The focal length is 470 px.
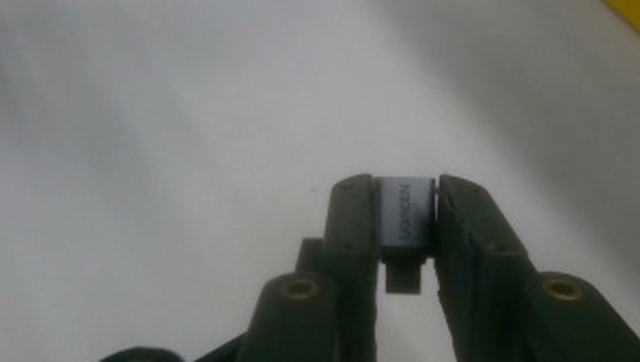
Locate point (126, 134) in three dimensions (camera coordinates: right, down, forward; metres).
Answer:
(-0.077, -0.019, 0.195)

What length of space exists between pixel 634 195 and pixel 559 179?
0.092 feet

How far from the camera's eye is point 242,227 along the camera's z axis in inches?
6.92

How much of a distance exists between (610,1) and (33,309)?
10.20 inches

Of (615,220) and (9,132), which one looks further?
(9,132)

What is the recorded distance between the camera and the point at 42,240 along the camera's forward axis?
182 mm

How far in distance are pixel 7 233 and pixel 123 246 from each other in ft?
0.147

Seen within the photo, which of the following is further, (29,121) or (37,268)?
(29,121)

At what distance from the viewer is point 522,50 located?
192 mm

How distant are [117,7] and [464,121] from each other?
0.164 metres

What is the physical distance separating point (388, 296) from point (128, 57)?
150 mm

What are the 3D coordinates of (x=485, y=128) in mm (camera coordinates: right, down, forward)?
(66, -21, 181)

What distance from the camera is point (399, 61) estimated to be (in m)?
0.196

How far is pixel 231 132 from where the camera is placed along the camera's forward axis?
19.1 centimetres

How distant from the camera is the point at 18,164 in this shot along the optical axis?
7.66 inches

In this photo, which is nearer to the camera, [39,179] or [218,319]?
[218,319]

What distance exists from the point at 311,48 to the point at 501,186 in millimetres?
98

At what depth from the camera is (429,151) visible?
0.180 metres

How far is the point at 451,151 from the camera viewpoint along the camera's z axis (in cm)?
17.9

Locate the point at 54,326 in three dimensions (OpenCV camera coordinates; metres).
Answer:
(-0.090, 0.050, 0.169)

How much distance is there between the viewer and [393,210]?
9.0 centimetres
